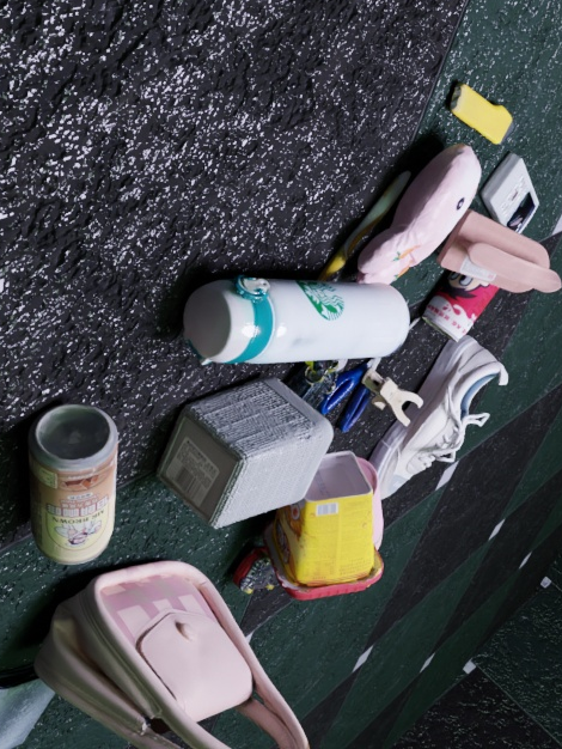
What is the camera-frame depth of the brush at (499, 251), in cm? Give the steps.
Edges: (449, 235), (559, 290)
True size parallel to the image plane ≈ 12.7 cm
Size in the image = √((559 - 449)² + (290 - 235)²) = 123 px
Focal length ≈ 1100 px
Distance = focal length × true size / size in the image = 1100 × 12.7 / 123 = 113.6 cm
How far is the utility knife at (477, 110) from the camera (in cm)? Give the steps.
Edges: (451, 97), (508, 131)
True size parallel to the image plane ≈ 6.1 cm
Size in the image = √((508 - 451)² + (131 - 97)²) = 66 px
Distance = focal length × true size / size in the image = 1100 × 6.1 / 66 = 101.7 cm
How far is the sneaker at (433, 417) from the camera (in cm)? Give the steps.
Edges: (488, 350), (385, 498)
True size parallel to the image plane ≈ 22.6 cm
Size in the image = √((488 - 385)² + (498 - 350)²) = 180 px
Distance = focal length × true size / size in the image = 1100 × 22.6 / 180 = 138.1 cm
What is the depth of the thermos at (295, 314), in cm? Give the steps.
Edges: (182, 319), (410, 319)
True size parallel to the image plane ≈ 18.0 cm
Size in the image = 410 - 182 = 228 px
Distance = focal length × true size / size in the image = 1100 × 18.0 / 228 = 86.8 cm
